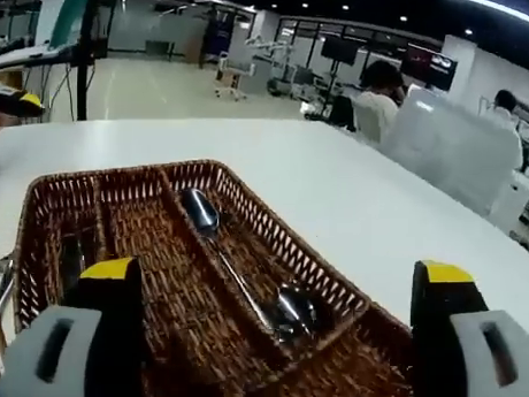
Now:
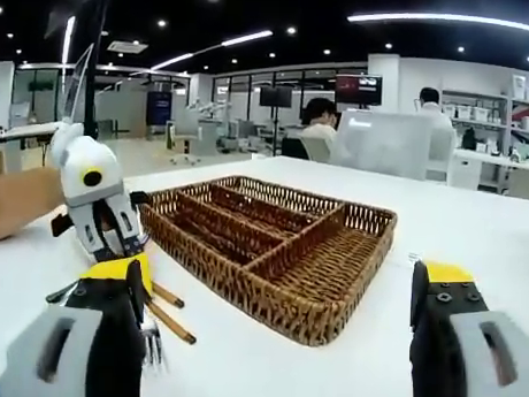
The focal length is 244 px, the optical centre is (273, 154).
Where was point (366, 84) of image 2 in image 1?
[439, 64]
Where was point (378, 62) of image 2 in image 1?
[454, 46]
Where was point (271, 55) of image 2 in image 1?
[345, 8]
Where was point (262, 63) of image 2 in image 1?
[334, 14]
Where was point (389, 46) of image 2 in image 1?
[469, 32]
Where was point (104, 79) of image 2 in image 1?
[166, 2]
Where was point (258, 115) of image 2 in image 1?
[318, 65]
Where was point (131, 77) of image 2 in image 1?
[195, 4]
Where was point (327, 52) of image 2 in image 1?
[403, 19]
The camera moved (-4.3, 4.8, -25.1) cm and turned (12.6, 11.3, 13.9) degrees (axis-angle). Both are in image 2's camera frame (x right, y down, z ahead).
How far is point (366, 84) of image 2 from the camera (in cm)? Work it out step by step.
Same point in image 1: (439, 64)
Lens distortion: too large to triangulate
Estimated depth ≈ 274.3 cm
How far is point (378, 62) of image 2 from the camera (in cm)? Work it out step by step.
Same point in image 1: (454, 46)
Lens distortion: too large to triangulate
Estimated depth ≈ 464.3 cm
